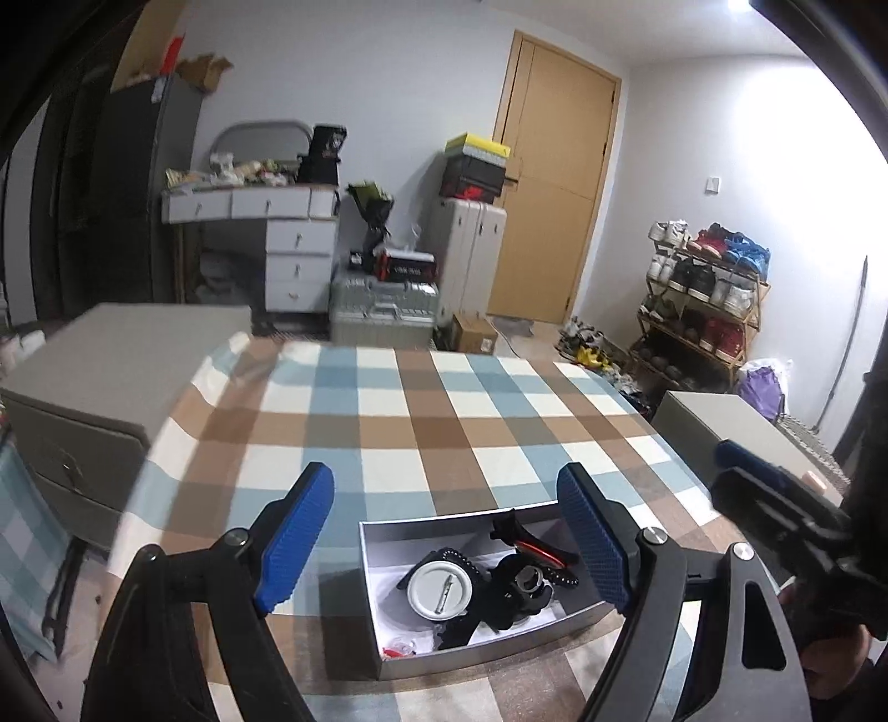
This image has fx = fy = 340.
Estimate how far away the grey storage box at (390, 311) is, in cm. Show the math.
Physical size: about 46.8 cm
Edges: (330, 307), (436, 314)
Size in pixels = sqrt((436 - 330)^2 + (314 - 307)^2) = 106 px
Distance from the camera = focal length * physical size / size in pixels = 340 * 46.8 / 106 = 150.1 cm
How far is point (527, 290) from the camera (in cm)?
236.0
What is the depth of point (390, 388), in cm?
48.3
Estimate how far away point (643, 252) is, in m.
1.84
